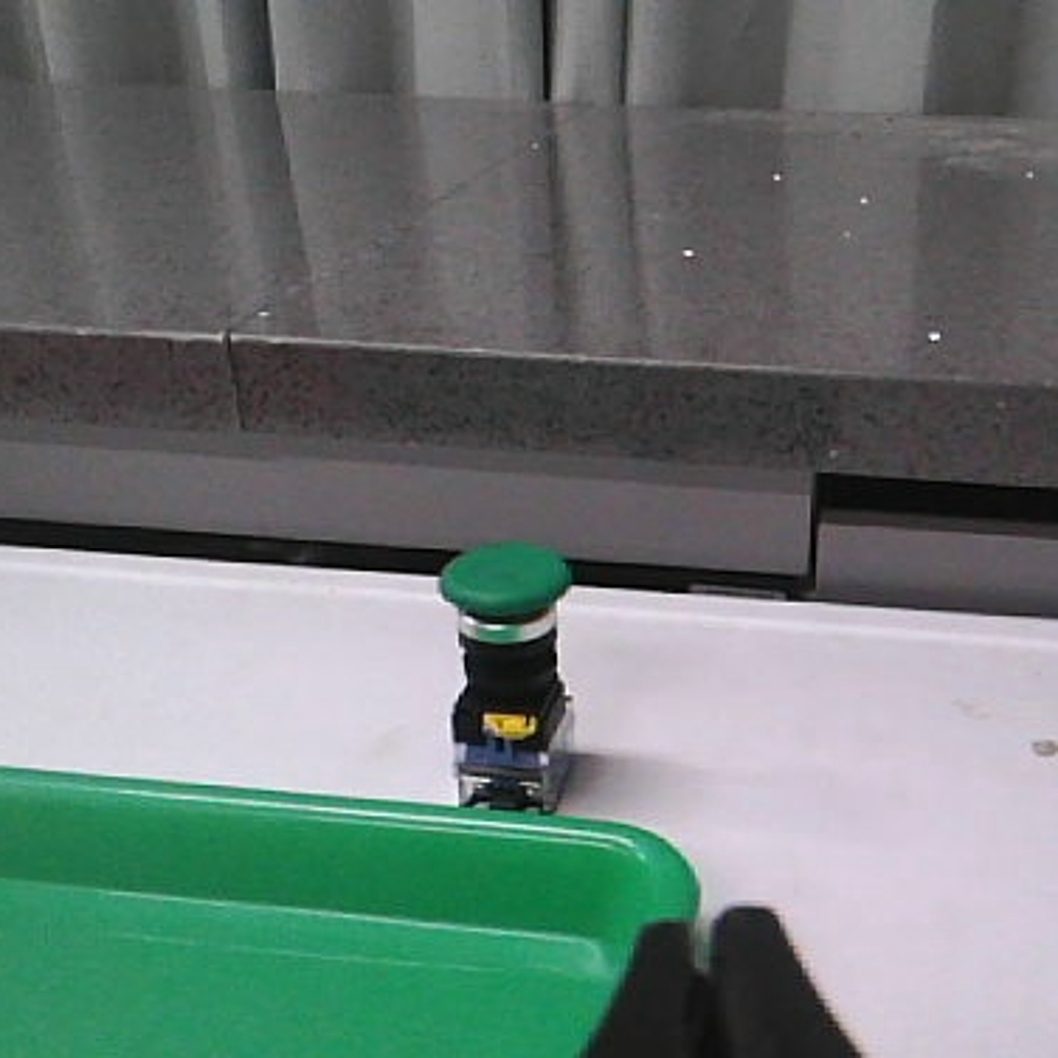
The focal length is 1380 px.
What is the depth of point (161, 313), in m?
0.55
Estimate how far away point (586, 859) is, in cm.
37.3
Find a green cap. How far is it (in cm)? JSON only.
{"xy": [499, 578], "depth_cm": 39.9}
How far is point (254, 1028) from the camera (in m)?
0.35
